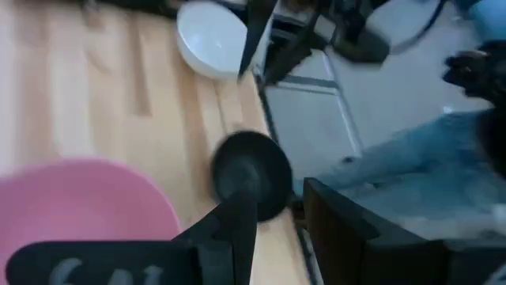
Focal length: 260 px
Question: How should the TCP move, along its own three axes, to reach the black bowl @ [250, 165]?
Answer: 2.1 centimeters left / 13.6 centimeters down / 32.4 centimeters forward

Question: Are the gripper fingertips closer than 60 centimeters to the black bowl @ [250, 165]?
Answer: yes

